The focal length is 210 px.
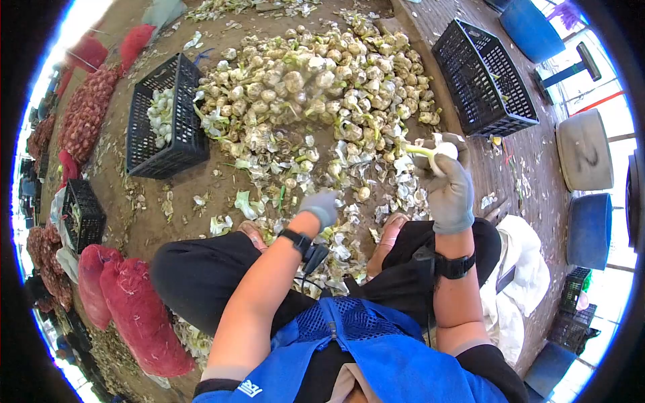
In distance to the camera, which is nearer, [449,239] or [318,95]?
[449,239]

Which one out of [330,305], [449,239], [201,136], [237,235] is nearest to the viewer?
[449,239]

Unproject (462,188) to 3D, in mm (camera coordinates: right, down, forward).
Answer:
(168, -18, 218)

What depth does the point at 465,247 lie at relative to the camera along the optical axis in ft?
0.802

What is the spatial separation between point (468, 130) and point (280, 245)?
29.68 inches

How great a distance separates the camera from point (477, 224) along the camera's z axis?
1.069 feet

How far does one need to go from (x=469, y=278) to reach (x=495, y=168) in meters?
0.678

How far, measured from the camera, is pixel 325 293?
46.1cm

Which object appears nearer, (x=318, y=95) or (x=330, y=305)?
(x=330, y=305)

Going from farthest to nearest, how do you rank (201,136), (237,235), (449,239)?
(201,136)
(237,235)
(449,239)

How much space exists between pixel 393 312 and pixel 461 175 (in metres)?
0.278

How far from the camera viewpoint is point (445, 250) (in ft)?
0.872

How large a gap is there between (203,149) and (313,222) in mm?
582

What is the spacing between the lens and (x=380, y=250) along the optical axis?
65.6 centimetres

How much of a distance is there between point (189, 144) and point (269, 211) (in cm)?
37.5

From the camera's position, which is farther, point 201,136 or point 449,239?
point 201,136

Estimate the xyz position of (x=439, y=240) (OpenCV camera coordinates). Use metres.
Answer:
(0.169, 0.058, 0.281)

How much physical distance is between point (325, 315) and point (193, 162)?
730 millimetres

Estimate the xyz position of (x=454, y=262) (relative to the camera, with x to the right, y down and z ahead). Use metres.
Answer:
(0.186, 0.088, 0.255)

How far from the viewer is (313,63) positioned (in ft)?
1.637

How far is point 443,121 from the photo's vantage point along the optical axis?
70.2cm

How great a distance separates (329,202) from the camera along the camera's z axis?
0.476 m

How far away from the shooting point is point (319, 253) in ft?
1.344
